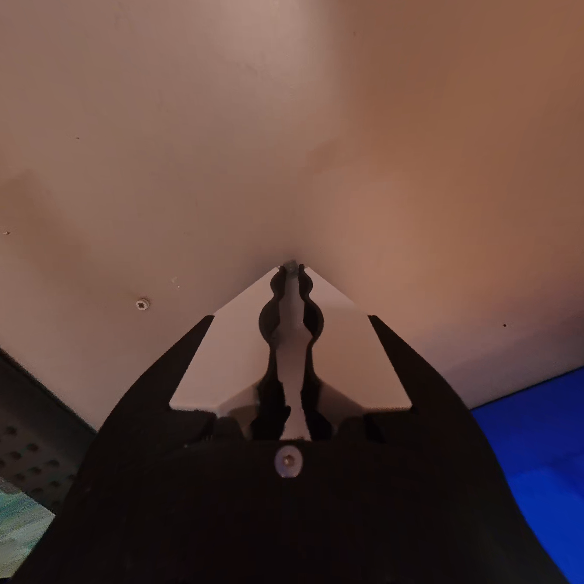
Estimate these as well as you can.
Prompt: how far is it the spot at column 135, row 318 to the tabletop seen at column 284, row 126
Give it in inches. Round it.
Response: 6 inches.

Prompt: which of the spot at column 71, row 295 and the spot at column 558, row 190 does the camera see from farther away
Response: The spot at column 71, row 295.

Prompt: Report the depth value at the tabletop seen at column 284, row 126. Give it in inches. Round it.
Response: 5 inches.

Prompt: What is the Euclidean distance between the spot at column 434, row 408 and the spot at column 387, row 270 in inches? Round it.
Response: 4 inches.

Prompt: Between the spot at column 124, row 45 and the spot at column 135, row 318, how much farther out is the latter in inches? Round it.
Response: 2 inches.

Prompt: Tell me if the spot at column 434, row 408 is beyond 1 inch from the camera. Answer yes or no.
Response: Yes.

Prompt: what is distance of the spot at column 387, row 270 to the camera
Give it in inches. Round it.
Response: 6 inches.

